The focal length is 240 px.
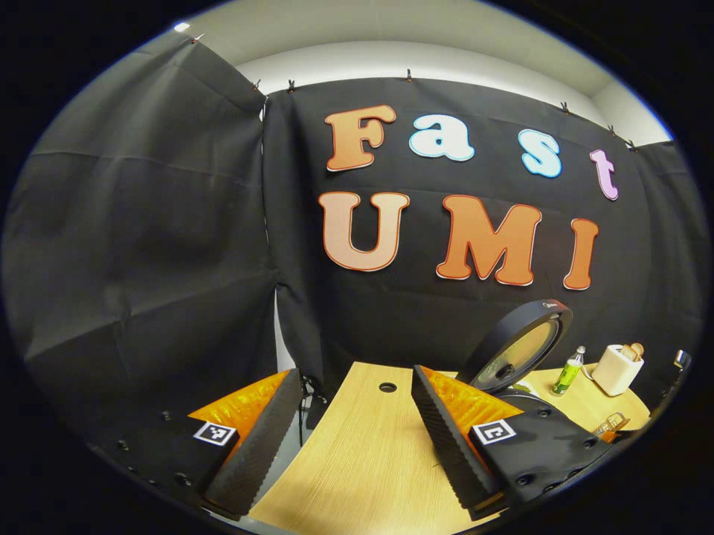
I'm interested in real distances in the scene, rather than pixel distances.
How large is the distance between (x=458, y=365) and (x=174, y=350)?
94.2cm

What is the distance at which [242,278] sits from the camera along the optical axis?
2.447 ft

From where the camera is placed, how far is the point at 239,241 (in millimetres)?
746

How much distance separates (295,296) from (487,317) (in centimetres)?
76.4

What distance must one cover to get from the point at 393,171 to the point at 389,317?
1.955 feet

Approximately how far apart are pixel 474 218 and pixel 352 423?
0.771 metres

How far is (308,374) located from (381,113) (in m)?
1.347

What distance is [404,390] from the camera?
0.647 meters

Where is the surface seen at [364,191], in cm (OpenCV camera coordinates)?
(2.5, -30.2, 79.2)

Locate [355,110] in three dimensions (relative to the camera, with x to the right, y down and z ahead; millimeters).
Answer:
(-4, -714, 757)

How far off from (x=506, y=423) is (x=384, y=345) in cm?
87.4

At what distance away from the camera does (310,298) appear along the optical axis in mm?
995

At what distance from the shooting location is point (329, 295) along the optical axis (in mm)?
954

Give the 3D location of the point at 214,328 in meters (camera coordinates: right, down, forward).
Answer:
(-0.427, 0.207, 0.601)

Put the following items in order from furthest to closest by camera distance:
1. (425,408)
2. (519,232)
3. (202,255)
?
1. (519,232)
2. (202,255)
3. (425,408)

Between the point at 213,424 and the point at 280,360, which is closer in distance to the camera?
the point at 213,424

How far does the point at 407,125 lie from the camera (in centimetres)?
72.2

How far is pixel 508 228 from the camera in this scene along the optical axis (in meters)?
0.674

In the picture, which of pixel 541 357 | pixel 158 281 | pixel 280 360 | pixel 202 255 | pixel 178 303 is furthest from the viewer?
pixel 280 360

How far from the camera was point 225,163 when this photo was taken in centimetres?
64.6

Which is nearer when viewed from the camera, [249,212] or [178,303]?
[178,303]

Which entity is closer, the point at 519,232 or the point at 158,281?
the point at 158,281

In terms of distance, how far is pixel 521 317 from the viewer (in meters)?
0.273
